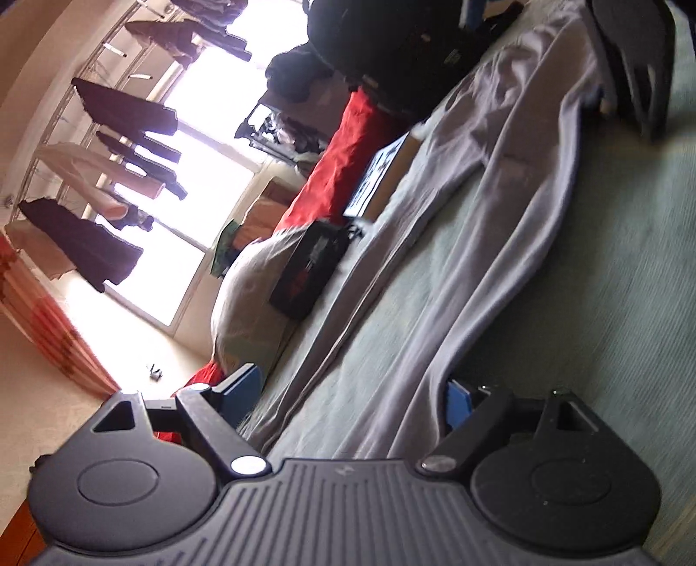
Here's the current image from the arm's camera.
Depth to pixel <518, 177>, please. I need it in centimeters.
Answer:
16.9 centimeters
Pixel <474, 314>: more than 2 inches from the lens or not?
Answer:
yes
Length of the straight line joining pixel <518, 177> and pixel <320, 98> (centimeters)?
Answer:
185.7 centimeters
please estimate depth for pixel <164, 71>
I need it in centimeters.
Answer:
194.9 centimeters
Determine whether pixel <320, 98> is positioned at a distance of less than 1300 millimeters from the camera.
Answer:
no
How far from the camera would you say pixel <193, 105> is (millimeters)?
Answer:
2186 millimeters
